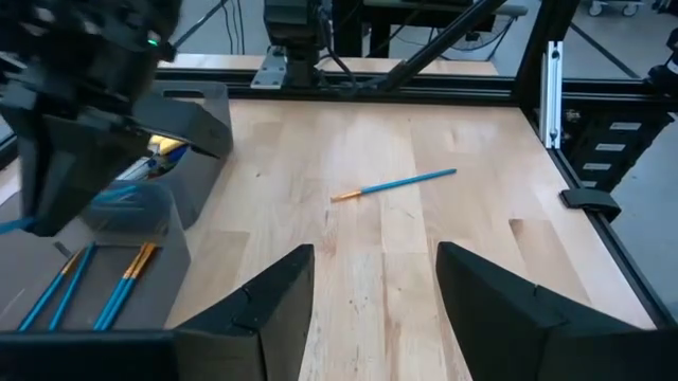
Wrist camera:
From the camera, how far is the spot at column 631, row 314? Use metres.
0.297 m
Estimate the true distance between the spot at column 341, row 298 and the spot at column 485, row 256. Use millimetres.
151 mm
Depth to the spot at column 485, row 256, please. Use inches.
13.5 in
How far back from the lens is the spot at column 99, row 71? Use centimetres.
19.8 cm
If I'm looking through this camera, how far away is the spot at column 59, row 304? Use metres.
0.301 m
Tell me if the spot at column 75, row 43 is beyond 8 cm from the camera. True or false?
true
